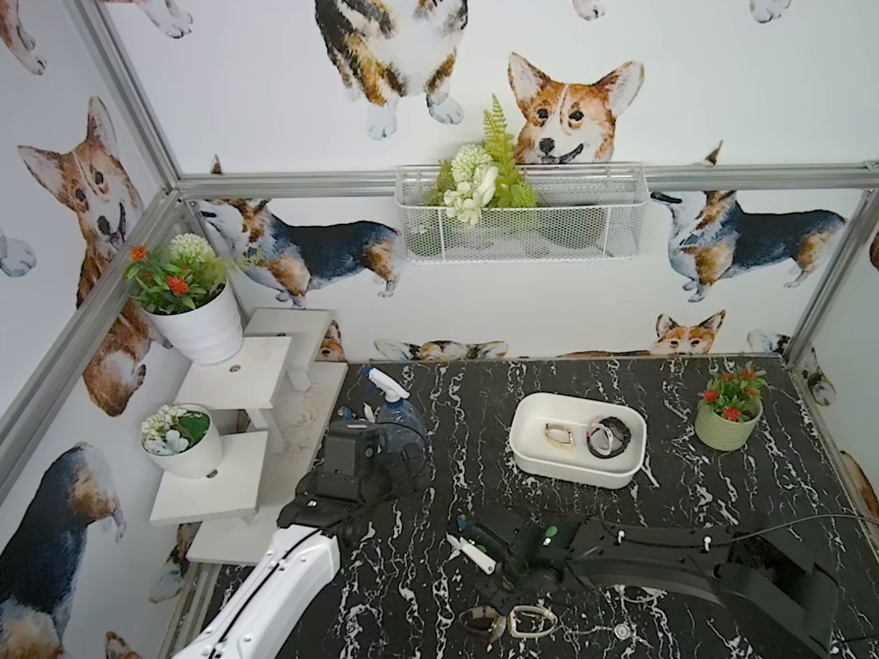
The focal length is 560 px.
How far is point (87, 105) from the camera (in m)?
0.77
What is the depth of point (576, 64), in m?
0.84
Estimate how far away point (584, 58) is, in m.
0.83
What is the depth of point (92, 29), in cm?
75.2
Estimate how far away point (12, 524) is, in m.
0.64
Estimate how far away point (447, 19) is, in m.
0.79
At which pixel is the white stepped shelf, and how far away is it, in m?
(240, 511), 0.827 m
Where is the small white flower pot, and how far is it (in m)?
(184, 439), 0.809 m
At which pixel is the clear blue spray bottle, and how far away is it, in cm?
(377, 379), 96.9 cm
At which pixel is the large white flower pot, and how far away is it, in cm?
(186, 285), 82.1 cm
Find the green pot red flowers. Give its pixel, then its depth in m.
(730, 408), 1.012 m
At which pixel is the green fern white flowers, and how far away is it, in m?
(475, 178), 0.809 m
